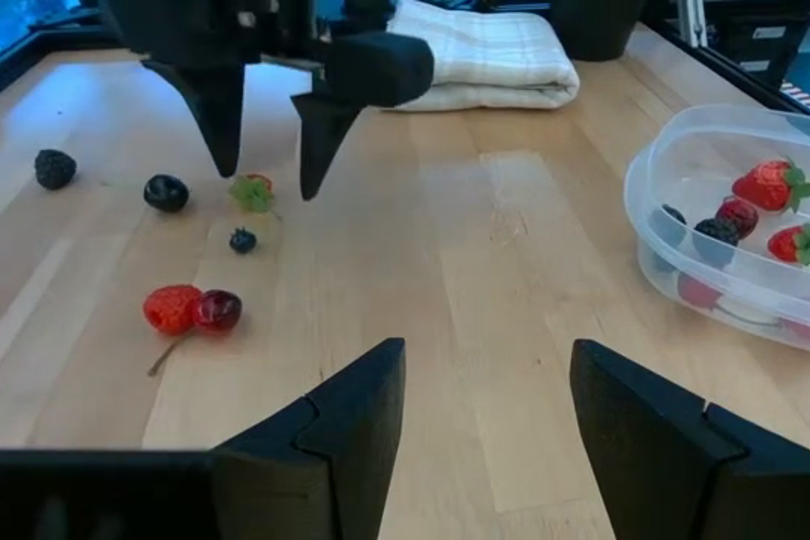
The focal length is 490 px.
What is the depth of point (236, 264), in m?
0.280
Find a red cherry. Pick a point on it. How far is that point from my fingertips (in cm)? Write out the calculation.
Where the fingertips would meet: at (491, 360), depth ≈ 11.0 cm
Red cherry: at (218, 312), depth ≈ 23.3 cm
Forward = object depth − fingertip depth = 23.3 − 11.0 = 12.3 cm
Right of the fingertips ≈ -12.0 cm
Down from the fingertips ≈ -0.1 cm
Straight-line distance = √(forward² + right² + down²) = √(12.3² + (-12.0)² + (-0.1)²) = 17.2 cm
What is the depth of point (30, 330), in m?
0.242
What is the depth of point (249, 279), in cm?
27.0
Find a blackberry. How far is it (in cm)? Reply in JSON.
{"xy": [717, 252], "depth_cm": 21.5}
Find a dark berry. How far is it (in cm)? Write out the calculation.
Position in the image: (54, 162)
Edges: (55, 150), (55, 189)
Size in the image = 189 − 150 = 39 px
Real size ≈ 2.7 cm
Distance from the camera = focal length × real size ÷ size in the image = 490 × 2.7 ÷ 39 = 33.9 cm
